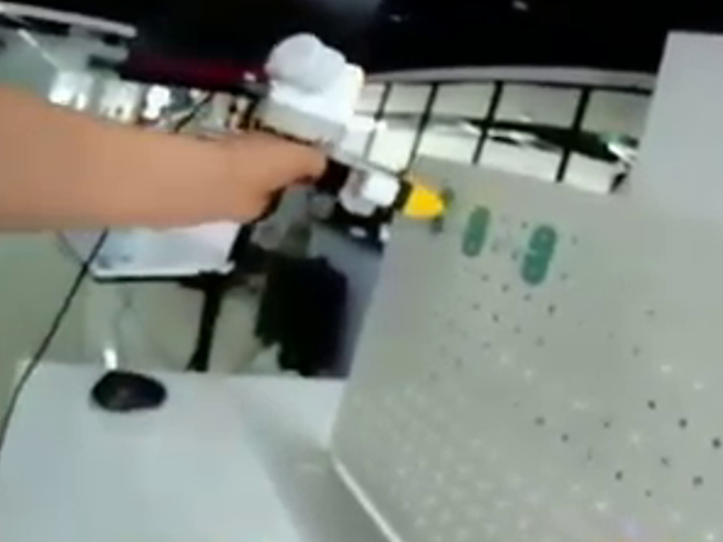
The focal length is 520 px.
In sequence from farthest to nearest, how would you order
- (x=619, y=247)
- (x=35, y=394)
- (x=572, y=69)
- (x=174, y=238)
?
1. (x=572, y=69)
2. (x=174, y=238)
3. (x=35, y=394)
4. (x=619, y=247)

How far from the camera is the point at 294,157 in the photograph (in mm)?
375

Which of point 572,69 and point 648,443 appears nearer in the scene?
point 648,443

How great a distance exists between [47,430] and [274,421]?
299 millimetres

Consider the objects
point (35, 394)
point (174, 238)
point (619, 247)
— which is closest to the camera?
point (619, 247)

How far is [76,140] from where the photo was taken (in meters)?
0.30

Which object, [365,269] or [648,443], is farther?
[365,269]

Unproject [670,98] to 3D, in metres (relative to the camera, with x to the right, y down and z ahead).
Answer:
(1.710, -1.034, 2.459)

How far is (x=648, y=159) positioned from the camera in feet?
8.35

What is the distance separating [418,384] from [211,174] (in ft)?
0.87

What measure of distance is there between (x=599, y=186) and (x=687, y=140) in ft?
4.22

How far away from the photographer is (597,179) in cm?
365.1

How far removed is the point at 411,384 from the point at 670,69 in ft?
9.64

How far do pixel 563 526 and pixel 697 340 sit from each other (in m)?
0.16

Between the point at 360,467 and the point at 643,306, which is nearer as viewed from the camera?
the point at 643,306

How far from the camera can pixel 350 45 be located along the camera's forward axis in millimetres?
744

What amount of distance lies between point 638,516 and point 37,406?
61.0cm

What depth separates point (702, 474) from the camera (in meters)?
0.23

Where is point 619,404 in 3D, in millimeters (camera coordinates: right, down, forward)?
(162, 84, 291)

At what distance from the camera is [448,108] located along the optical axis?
197.87 inches

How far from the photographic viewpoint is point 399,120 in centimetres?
535.8

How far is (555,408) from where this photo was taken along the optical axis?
0.34 m

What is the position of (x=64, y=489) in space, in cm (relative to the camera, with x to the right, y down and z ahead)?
(-29.1, 19.5, 40.2)
